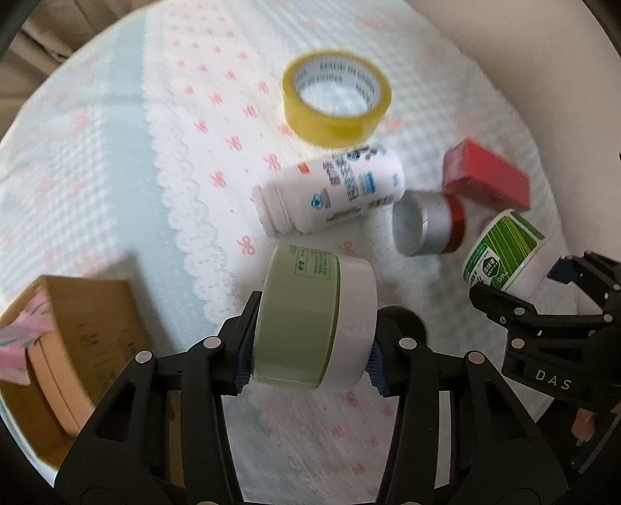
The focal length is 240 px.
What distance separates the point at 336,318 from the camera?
0.083 metres

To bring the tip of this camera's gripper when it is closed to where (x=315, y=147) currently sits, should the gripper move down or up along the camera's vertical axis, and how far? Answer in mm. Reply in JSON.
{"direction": "up", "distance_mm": 109}

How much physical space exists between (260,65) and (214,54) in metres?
0.062

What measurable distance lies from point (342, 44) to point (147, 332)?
34.2 centimetres

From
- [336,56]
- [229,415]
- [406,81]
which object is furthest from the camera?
[406,81]

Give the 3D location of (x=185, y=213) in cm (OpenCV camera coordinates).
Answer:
(-9.4, -2.1, 16.2)

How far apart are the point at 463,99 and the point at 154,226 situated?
34.9 centimetres

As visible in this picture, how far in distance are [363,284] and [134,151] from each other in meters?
0.220

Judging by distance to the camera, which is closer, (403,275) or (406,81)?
(403,275)

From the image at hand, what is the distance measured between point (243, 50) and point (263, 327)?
0.265 metres

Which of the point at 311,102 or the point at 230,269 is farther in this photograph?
the point at 311,102

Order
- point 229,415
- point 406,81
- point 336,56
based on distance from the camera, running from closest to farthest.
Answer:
point 229,415 < point 336,56 < point 406,81

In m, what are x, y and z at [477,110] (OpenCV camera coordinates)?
(0.206, -0.160, 0.207)

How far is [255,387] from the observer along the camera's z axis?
14.8 centimetres

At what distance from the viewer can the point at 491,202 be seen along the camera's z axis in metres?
0.174

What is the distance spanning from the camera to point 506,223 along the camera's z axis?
4.19 inches

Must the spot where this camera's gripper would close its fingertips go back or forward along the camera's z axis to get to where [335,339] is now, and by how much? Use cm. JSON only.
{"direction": "back", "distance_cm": 5.0}

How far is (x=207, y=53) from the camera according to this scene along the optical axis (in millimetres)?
185

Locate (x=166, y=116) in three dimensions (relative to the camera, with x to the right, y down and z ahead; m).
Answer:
(-0.134, -0.116, 0.171)

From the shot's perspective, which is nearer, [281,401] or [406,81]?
[281,401]

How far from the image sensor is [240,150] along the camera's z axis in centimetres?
17.3

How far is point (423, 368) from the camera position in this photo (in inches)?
2.50

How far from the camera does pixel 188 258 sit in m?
0.158

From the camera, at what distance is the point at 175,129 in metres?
0.170

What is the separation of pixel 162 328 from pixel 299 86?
0.754 ft

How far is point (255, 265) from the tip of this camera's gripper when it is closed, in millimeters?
53

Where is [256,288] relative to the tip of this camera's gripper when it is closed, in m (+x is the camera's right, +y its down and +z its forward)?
(-0.037, -0.002, 0.030)
